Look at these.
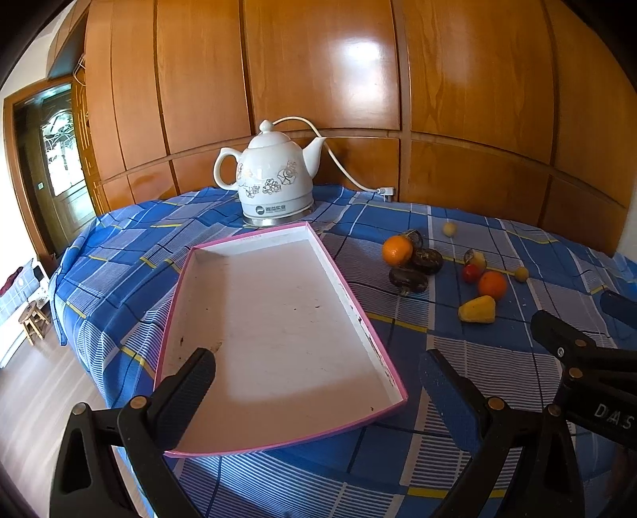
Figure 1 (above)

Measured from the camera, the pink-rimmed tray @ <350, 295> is 0.233 metres away.
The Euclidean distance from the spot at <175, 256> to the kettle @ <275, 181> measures 0.213 metres.
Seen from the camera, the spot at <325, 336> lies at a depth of 0.228 metres.
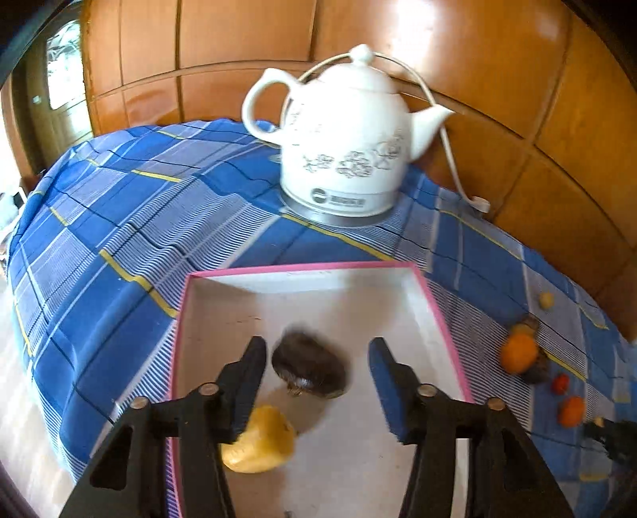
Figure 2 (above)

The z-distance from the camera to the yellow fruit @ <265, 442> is 0.104 metres.
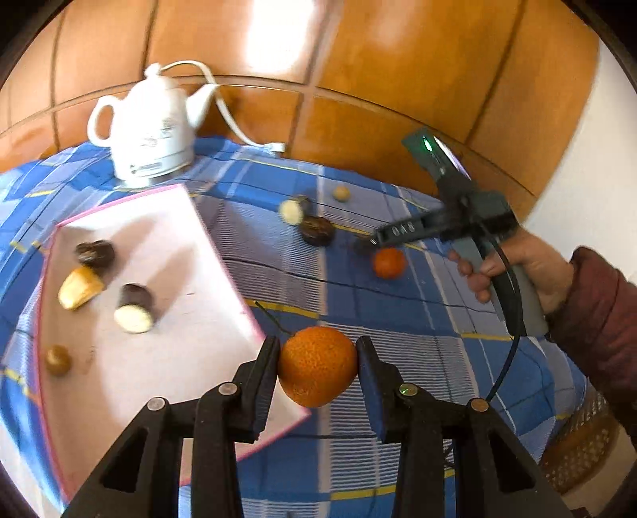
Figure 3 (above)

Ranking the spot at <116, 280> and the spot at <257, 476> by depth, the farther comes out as the spot at <116, 280>.
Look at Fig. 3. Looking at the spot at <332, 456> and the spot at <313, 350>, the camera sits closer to the spot at <313, 350>.
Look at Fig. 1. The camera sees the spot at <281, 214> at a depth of 0.442 metres.
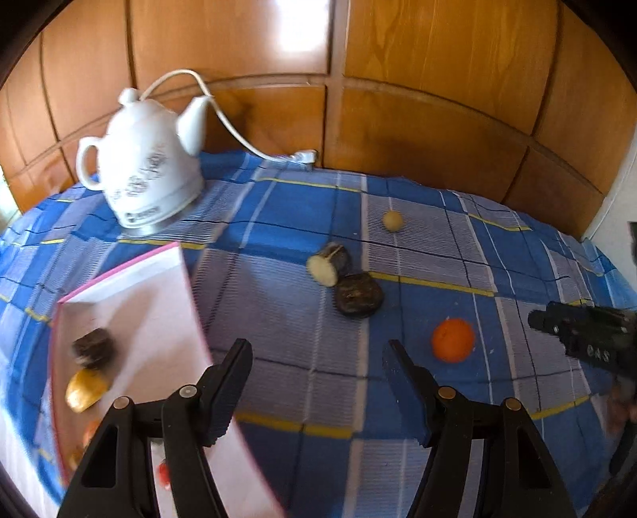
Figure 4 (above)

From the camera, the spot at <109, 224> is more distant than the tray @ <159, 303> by 0.079 metres.
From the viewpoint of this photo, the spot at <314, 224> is 0.290 metres away.
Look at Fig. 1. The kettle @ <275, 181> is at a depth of 0.402 metres.
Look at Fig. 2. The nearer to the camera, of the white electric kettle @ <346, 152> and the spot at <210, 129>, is the white electric kettle @ <346, 152>.
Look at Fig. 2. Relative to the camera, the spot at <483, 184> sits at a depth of 0.324 metres.
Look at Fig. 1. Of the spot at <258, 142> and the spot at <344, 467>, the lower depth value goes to the spot at <344, 467>.
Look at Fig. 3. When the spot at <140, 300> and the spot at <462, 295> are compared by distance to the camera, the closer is the spot at <140, 300>.
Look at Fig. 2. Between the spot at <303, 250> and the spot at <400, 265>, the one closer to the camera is the spot at <400, 265>.
